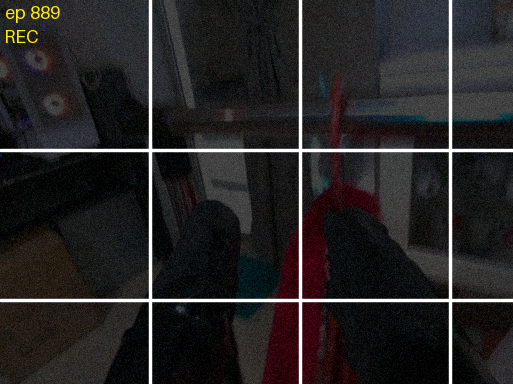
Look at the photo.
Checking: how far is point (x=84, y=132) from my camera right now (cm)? 110.9 centimetres
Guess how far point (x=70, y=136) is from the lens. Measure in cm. 107.6 centimetres
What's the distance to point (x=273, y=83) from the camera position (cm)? 103.9 centimetres
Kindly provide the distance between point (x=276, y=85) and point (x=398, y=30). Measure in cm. 37.6 centimetres
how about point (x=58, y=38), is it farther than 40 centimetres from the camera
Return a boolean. True
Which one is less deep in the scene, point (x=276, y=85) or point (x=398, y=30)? Point (x=398, y=30)
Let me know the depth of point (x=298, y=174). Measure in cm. 106.3 centimetres
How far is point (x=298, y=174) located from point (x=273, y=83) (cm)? 30.0 centimetres
